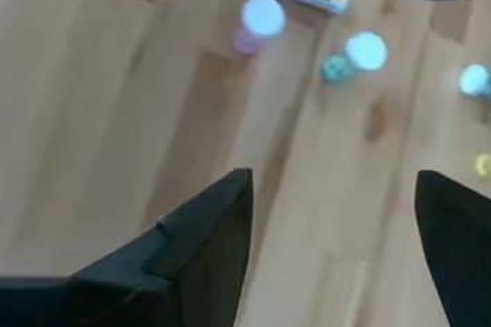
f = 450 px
Q1. The pink-capped vial at pixel (264, 18): move left or right to align with the gripper?
A1. right

Q2. Direction check: does moving the white cap at pixel (364, 47) to the pink-capped vial at pixel (264, 18) mean going left or right in the image?
A2. left

